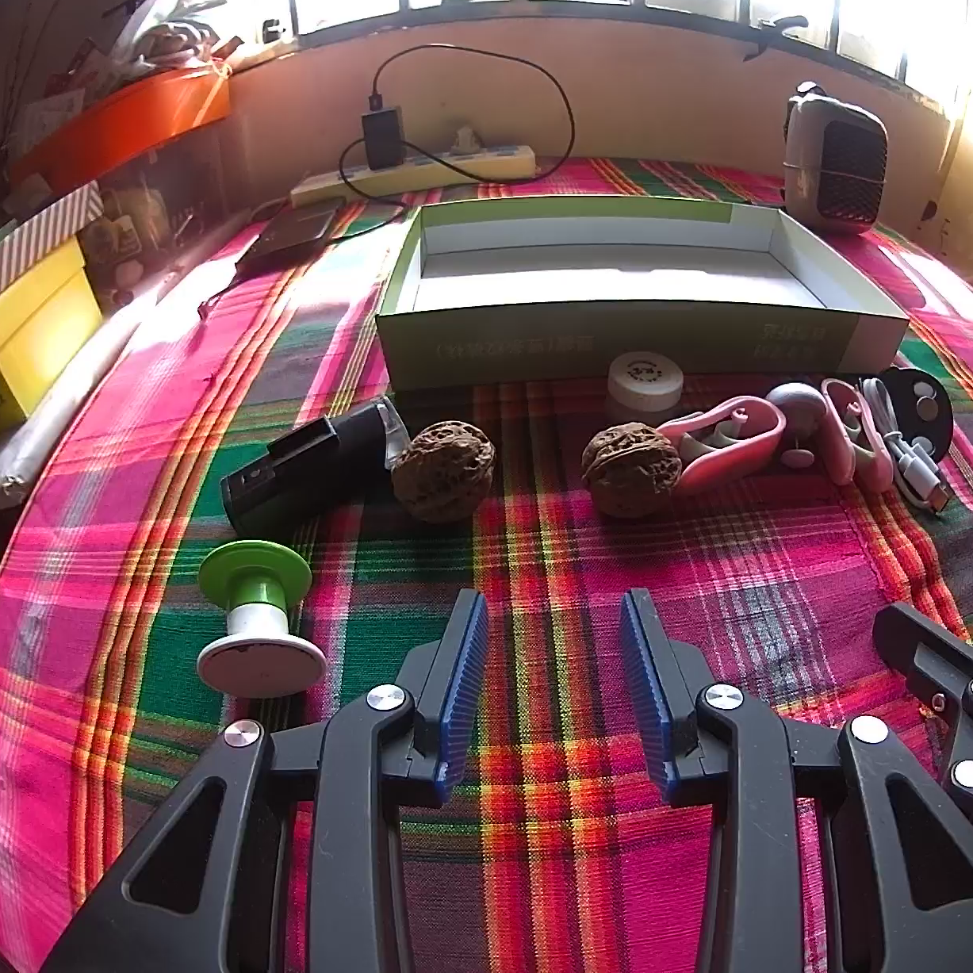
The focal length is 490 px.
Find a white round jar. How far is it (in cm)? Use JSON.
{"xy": [644, 381], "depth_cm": 16.6}
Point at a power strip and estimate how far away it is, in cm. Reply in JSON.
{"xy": [412, 171], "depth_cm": 40.3}
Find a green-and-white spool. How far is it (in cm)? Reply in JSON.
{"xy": [254, 617], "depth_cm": 9.9}
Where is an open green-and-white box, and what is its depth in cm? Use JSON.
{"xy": [634, 330], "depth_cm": 18.0}
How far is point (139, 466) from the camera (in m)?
0.166
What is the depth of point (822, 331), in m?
0.185
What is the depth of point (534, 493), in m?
0.157
